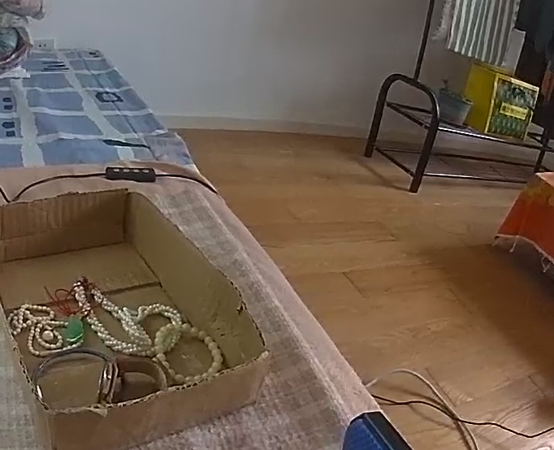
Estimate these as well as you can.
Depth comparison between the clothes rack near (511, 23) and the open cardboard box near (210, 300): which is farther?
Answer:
clothes rack
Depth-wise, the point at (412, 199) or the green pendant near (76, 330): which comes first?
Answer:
green pendant near (76, 330)
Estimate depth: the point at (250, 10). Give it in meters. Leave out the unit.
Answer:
1.78
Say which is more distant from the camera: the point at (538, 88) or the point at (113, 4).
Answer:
point at (538, 88)
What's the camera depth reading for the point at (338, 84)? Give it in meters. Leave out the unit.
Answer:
2.11
